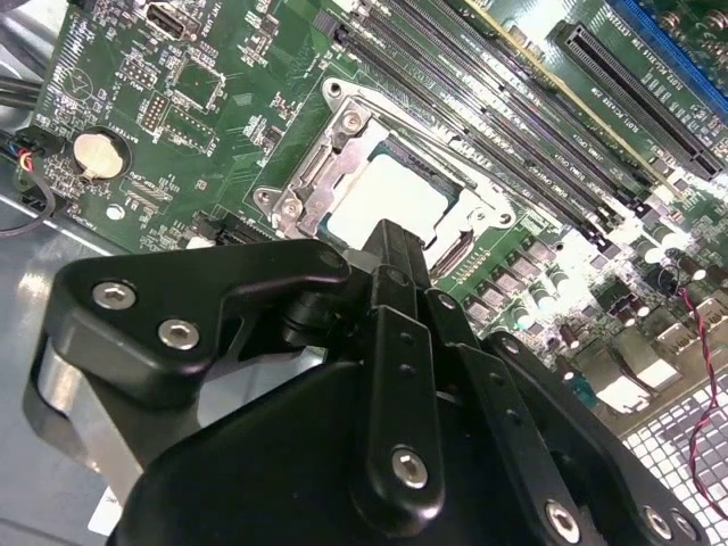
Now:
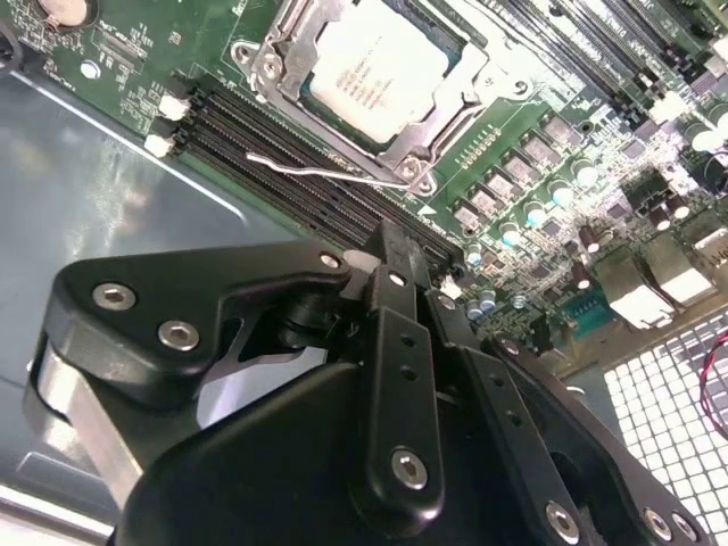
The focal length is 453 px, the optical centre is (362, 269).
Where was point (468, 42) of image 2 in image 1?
[463, 187]
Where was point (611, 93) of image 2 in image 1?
[578, 222]
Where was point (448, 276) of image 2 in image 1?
hidden
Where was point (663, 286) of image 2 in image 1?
[638, 374]
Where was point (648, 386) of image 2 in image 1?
hidden
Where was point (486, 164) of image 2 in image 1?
[478, 279]
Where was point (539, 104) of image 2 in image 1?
[521, 230]
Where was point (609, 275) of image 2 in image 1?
[588, 365]
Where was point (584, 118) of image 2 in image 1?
[557, 240]
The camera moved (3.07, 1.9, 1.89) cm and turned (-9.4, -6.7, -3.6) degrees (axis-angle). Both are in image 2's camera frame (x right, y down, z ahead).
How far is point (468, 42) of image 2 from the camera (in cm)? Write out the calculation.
Same point in image 1: (463, 187)
Lens distortion: small
Corrected for the turn = (463, 187) rotated by (9.4, 6.7, 3.6) degrees = (534, 112)
Parallax in y = 112 - 42 = 70 px
Pixels from centre = 112 - 269 = -157 px
Depth = (focal length * move down - pixels from centre * move ahead) / parallax = (453 * 1.9 - (-157) * 1.89) / 70 = (860.7 - (-296.73)) / 70 = 1157.43 / 70 = 16.5 cm
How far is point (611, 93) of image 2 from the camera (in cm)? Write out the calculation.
Same point in image 1: (578, 222)
Lens distortion: small
Corrected for the turn = (578, 222) rotated by (9.4, 6.7, 3.6) degrees = (660, 156)
Parallax in y = 156 - 93 = 63 px
Pixels from centre = 156 - 269 = -113 px
Depth = (focal length * move down - pixels from centre * move ahead) / parallax = (453 * 1.9 - (-113) * 1.89) / 63 = (860.7 - (-213.57)) / 63 = 1074.27 / 63 = 17.1 cm
